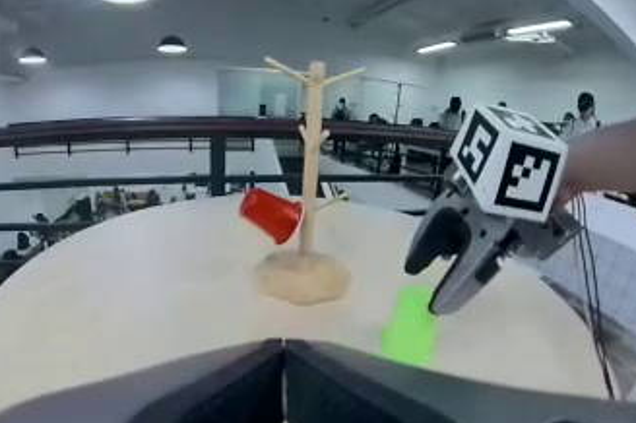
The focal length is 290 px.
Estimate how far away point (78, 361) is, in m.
0.275
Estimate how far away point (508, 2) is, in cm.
374.0
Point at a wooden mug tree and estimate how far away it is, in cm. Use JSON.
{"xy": [309, 276], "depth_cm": 47.1}
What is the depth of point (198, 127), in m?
1.054
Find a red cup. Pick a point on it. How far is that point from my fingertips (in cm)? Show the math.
Where the fingertips would meet: at (305, 331), depth ≈ 11.0 cm
Red cup: at (274, 214), depth ≈ 42.0 cm
Ahead = object depth - fingertip depth = 42.0 - 11.0 = 31.0 cm
Right of the fingertips ≈ -2.4 cm
Down from the fingertips ≈ -2.8 cm
Total distance = sqrt(ahead^2 + right^2 + down^2) = sqrt(31.0^2 + (-2.4)^2 + (-2.8)^2) = 31.2 cm
